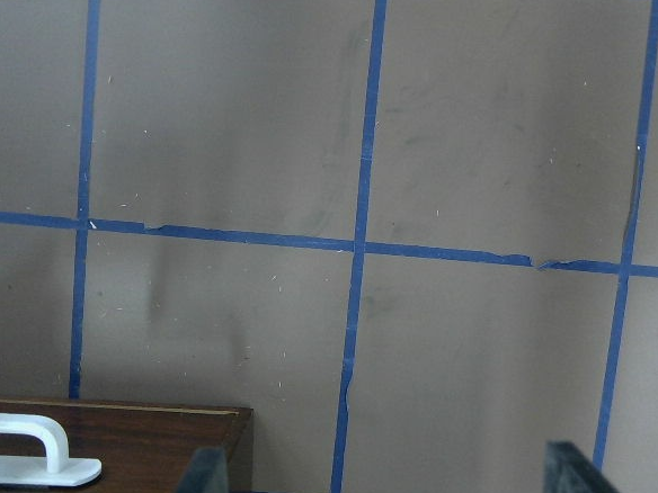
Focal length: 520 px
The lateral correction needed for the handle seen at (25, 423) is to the left.
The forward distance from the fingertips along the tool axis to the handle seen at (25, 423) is 0.18 m.
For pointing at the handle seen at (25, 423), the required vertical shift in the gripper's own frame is down.
